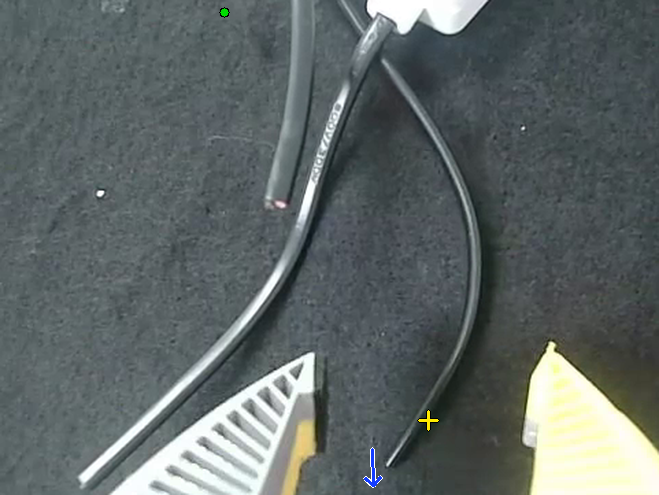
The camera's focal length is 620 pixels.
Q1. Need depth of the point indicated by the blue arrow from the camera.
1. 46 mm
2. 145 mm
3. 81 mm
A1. 2.

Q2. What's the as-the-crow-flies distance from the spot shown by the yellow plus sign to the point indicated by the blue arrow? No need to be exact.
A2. 20 mm

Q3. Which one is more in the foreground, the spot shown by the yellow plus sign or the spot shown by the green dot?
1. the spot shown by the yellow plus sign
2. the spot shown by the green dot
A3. 1.

